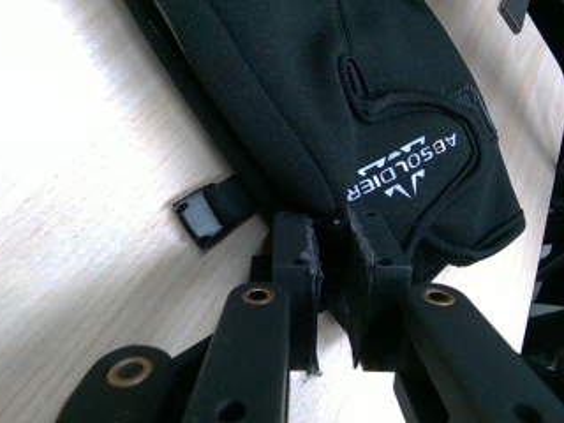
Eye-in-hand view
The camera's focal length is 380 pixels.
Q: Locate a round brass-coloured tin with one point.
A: I'd need a view that shows the round brass-coloured tin, and this one doesn't.
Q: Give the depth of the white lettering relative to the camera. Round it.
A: ~0.10 m
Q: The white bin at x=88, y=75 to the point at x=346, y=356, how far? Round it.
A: I can't find the white bin in this picture.
